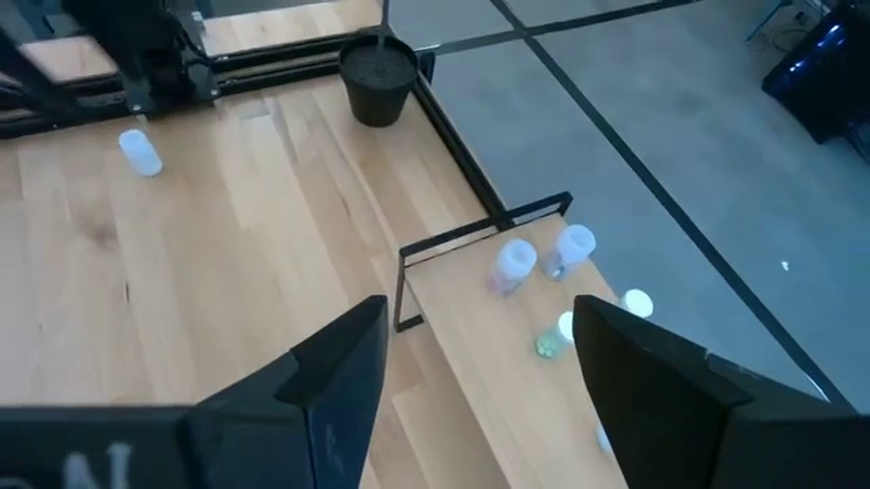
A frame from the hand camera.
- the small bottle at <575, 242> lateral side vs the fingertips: Right
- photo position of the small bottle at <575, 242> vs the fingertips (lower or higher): Higher
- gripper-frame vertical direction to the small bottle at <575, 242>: Down
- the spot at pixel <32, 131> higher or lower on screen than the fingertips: Higher
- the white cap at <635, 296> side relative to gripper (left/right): Right
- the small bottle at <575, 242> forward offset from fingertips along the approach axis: 0.295 meters
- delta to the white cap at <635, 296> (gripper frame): 0.170 meters right, 0.128 meters down and 0.257 meters forward
